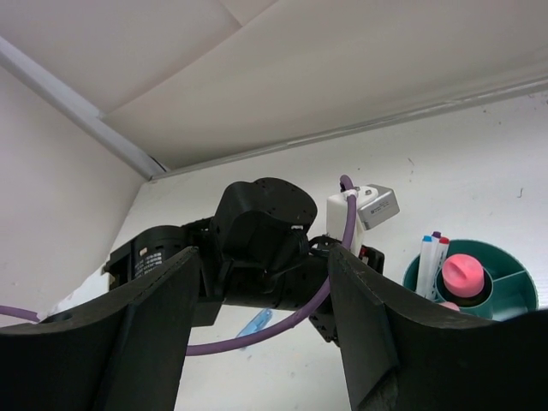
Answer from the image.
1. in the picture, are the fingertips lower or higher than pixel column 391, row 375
higher
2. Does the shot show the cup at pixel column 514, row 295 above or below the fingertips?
below
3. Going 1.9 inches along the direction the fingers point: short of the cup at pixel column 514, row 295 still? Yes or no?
yes
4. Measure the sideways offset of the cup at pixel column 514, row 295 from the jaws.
12.6 inches to the right
